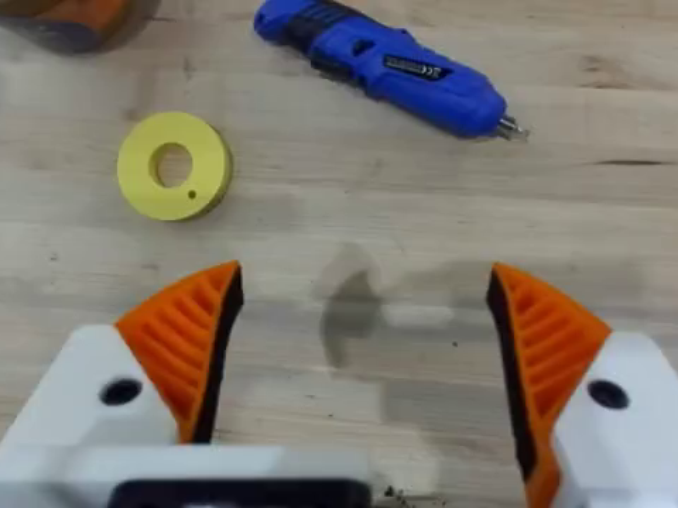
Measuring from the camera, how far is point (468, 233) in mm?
402

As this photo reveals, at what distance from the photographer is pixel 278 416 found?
40.8 centimetres

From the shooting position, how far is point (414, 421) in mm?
398

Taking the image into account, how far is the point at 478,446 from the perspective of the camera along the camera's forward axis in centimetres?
39.2

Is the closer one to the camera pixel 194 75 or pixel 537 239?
pixel 537 239

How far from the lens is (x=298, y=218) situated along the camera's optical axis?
0.41 m

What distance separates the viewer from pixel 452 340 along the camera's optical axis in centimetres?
39.8

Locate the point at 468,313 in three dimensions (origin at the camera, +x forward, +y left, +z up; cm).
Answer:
(39.8, -10.0, -4.6)

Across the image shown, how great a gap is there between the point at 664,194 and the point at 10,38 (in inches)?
21.74

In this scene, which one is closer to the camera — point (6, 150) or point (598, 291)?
point (598, 291)

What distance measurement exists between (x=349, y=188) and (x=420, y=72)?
0.337 feet

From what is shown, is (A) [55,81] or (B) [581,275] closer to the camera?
(B) [581,275]

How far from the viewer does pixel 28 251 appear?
1.430ft

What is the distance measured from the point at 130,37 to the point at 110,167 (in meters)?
0.11

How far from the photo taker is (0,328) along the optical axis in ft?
1.43

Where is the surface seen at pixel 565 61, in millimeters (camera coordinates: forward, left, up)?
(401, -179, 152)

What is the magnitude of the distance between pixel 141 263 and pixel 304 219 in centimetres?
13.8

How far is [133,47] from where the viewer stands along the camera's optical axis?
0.44m

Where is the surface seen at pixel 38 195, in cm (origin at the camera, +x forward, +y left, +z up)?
(43.8, 25.1, 4.9)

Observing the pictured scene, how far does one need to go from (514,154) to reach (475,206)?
0.169ft

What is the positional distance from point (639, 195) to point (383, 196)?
19.6cm
